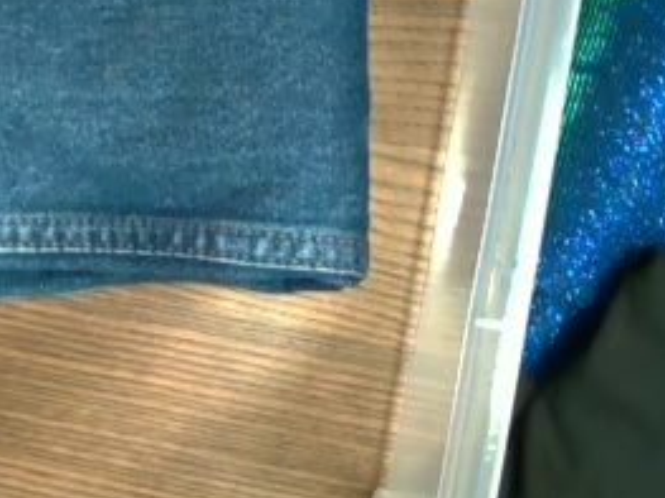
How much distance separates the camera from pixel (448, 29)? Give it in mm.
311 mm
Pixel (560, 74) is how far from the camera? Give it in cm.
17.5 cm
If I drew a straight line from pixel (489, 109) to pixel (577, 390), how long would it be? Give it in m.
0.106 m
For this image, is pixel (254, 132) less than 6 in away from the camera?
No
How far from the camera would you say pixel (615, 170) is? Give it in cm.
31.0 cm
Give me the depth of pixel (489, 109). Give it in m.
0.311 m
